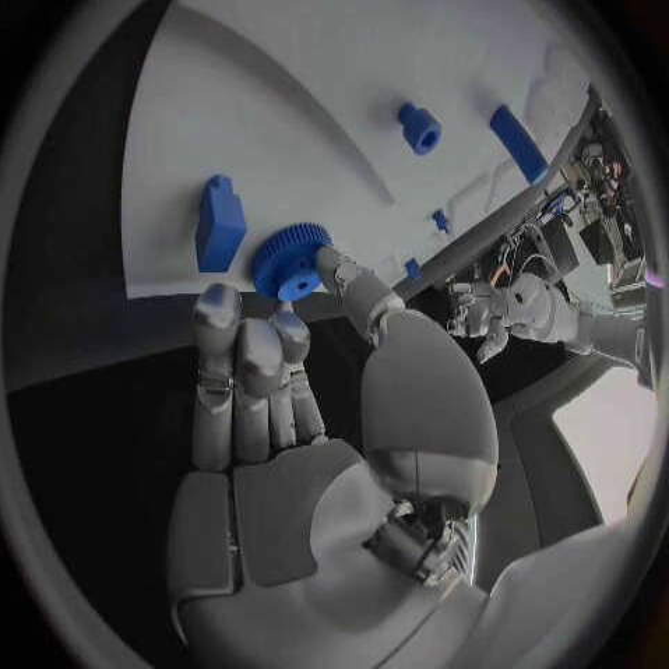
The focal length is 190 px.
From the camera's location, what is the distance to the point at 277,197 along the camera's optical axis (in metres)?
0.09

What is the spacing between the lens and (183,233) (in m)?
0.07

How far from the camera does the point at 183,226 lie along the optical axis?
0.226 feet

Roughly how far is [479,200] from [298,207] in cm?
21.9

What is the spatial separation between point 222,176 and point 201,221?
0.059 ft

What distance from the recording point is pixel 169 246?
0.236 ft

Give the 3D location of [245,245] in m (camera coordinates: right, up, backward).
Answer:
(-0.055, 0.045, -0.104)

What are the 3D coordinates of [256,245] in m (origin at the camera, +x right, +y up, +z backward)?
(-0.050, 0.046, -0.110)

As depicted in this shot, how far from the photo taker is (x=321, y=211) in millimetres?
111

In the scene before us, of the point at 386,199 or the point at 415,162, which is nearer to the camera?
the point at 415,162

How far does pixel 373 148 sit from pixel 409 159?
31 millimetres

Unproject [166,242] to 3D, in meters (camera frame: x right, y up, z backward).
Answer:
(-0.085, 0.038, -0.069)

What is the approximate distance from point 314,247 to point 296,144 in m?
0.06

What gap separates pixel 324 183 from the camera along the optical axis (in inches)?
3.63

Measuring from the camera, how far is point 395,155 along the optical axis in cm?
7.9

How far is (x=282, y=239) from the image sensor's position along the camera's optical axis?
10.8 centimetres

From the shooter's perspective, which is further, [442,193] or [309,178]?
[442,193]

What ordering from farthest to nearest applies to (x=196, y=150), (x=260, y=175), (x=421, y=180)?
(x=421, y=180) → (x=260, y=175) → (x=196, y=150)

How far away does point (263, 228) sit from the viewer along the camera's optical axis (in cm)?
10.1

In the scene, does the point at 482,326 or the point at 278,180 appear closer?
the point at 278,180

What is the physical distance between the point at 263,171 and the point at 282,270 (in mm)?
58

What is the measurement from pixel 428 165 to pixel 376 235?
76 millimetres

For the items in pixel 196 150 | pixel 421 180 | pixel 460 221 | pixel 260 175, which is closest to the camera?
pixel 196 150
